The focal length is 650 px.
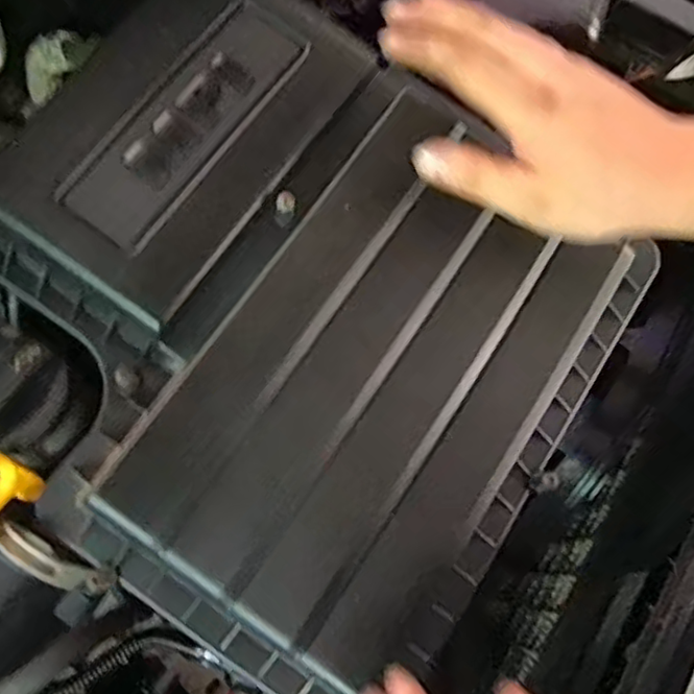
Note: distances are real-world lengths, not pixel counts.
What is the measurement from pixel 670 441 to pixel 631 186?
12.79 inches

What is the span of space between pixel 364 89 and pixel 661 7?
0.25 meters

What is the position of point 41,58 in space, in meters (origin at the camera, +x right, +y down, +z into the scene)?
(-0.289, -0.271, 0.596)

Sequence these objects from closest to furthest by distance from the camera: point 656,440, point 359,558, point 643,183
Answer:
point 643,183, point 359,558, point 656,440

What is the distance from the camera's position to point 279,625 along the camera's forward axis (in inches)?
12.93

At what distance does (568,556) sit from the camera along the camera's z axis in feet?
1.78

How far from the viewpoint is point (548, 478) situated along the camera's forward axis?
369 millimetres

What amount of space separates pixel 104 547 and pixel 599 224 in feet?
0.99

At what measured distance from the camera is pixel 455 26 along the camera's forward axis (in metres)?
0.34

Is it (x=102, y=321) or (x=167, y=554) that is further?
(x=102, y=321)

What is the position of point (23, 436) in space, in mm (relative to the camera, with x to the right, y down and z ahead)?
(-168, 46, 332)

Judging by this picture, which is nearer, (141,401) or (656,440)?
(141,401)

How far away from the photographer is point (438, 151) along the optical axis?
337 millimetres

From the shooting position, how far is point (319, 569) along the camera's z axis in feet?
1.13

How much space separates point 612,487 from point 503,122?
0.34m

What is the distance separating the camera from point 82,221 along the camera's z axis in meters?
0.34

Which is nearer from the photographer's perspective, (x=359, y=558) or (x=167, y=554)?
(x=167, y=554)

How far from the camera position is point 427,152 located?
1.111ft

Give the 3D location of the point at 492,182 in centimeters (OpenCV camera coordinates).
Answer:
(7.2, -8.3, 33.2)

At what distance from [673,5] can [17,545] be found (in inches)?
22.01

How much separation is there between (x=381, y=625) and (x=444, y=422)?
4.50 inches

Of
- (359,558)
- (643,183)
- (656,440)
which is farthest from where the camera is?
(656,440)

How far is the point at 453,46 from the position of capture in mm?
327
